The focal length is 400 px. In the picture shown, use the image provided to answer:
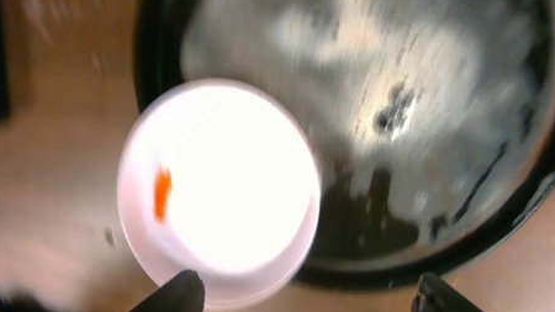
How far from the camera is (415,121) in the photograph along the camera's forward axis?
0.290 meters

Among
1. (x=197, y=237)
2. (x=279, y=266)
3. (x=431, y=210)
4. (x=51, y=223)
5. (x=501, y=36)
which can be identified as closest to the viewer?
(x=501, y=36)

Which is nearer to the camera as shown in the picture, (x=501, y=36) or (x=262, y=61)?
(x=501, y=36)

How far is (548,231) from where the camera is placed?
0.875ft

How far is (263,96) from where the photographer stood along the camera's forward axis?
1.102 ft

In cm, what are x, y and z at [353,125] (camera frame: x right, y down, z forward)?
(6.0, -2.4, 31.2)

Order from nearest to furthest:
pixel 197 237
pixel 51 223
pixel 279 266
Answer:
1. pixel 279 266
2. pixel 197 237
3. pixel 51 223

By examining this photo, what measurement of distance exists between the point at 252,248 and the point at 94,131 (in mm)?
220

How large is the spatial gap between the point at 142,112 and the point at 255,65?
0.404 feet

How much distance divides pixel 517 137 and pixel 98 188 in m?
0.410

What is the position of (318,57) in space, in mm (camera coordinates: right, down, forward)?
(33, -79, 316)

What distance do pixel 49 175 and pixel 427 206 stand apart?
0.422 m

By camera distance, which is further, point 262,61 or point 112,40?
point 112,40

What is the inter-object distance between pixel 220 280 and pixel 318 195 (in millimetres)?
125

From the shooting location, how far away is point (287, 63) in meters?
0.329

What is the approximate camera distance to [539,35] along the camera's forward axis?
0.249 m

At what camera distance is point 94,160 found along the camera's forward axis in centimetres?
44.9

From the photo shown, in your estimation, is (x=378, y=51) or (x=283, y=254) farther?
(x=283, y=254)

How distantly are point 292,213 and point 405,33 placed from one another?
0.559 feet

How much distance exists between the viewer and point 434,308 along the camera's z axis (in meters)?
0.078

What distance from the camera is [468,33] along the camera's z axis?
26.6 cm

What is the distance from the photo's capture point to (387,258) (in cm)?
31.5

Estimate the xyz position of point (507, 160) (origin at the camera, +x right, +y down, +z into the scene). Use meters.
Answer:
(0.161, 0.004, 0.267)
